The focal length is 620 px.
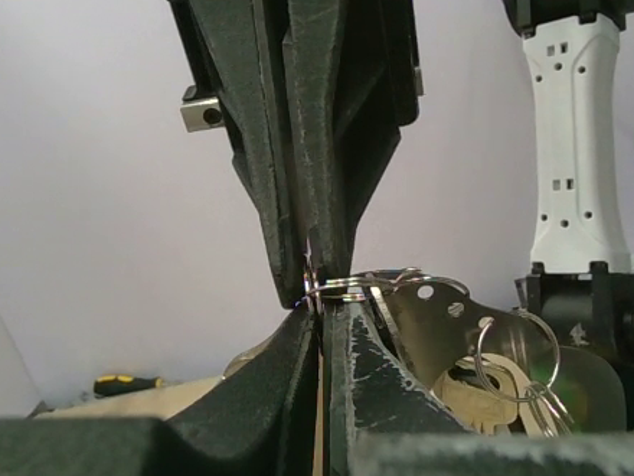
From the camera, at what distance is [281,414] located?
8.5cm

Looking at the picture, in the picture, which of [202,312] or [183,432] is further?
[202,312]

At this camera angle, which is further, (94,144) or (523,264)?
(94,144)

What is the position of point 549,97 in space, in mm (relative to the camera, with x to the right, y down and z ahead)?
(177, -106, 452)

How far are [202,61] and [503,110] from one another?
1.909ft

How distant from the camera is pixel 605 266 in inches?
16.65

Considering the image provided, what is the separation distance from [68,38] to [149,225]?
0.842ft

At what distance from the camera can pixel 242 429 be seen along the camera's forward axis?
7.8 cm

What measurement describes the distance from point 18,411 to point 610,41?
3.010ft

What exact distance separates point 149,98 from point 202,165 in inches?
4.13

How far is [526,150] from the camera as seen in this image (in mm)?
719

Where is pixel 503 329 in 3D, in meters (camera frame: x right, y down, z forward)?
(0.048, 0.024, 0.158)

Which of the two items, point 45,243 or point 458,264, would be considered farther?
point 45,243

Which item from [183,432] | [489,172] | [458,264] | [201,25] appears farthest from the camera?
[458,264]

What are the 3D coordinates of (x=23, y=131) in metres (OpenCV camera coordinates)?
(-0.385, -0.141, 0.838)

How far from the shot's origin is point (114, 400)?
0.897m

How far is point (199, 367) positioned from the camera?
924 millimetres

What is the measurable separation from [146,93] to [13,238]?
0.304 meters

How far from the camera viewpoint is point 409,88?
0.187 metres

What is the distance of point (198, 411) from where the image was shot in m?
0.086

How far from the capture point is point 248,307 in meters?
0.871

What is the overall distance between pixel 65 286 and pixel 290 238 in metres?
0.862

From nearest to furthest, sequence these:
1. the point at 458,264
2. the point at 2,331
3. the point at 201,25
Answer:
the point at 201,25, the point at 458,264, the point at 2,331
